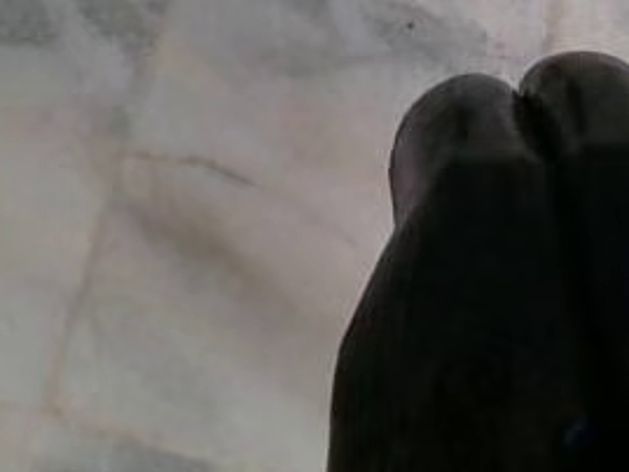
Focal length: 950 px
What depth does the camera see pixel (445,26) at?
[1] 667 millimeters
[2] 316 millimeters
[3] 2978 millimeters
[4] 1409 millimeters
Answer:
1
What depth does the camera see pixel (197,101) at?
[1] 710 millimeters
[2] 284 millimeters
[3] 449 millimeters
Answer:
1
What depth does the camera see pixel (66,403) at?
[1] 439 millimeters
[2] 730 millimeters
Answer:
2
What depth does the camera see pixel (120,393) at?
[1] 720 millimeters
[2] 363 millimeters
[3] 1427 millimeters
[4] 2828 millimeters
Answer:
1
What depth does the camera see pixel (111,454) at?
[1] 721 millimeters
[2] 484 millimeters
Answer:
1
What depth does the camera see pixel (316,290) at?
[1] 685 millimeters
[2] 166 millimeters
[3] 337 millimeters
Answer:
1
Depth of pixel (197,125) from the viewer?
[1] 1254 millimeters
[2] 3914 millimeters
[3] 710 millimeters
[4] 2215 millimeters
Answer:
3
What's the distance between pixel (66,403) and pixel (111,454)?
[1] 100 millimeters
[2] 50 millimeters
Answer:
2
